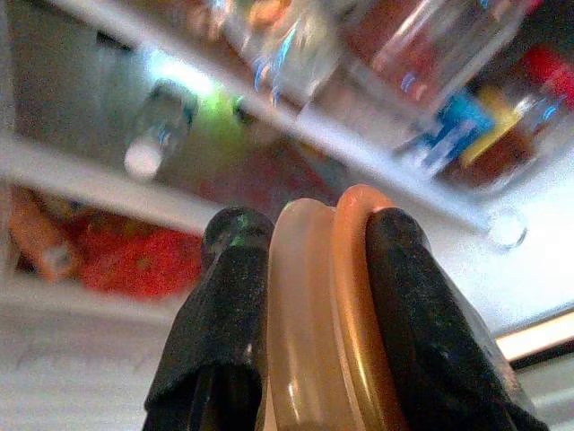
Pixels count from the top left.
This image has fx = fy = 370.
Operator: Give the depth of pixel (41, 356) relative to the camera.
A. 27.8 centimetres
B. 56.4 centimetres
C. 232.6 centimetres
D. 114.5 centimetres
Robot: B
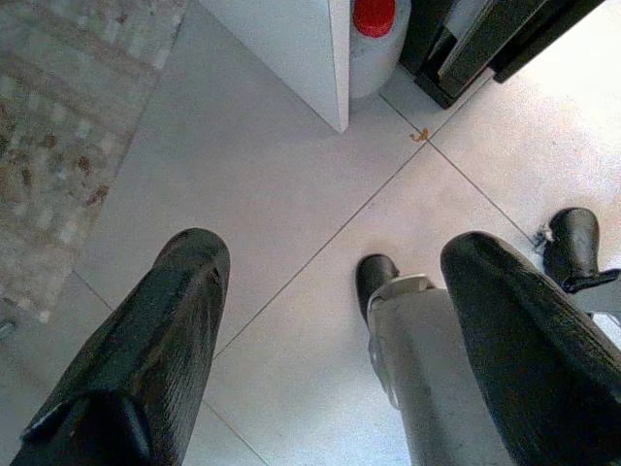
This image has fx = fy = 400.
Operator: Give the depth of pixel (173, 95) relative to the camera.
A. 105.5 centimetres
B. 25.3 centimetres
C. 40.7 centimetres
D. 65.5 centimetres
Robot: D
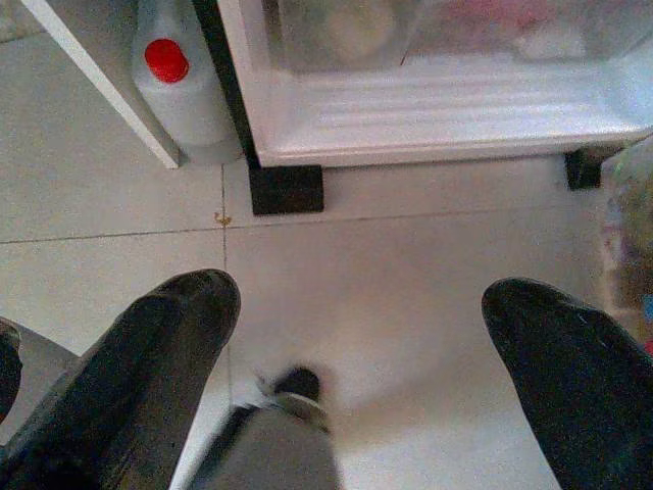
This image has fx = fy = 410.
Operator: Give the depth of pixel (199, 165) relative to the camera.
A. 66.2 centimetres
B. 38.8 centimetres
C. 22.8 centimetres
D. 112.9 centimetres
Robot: A
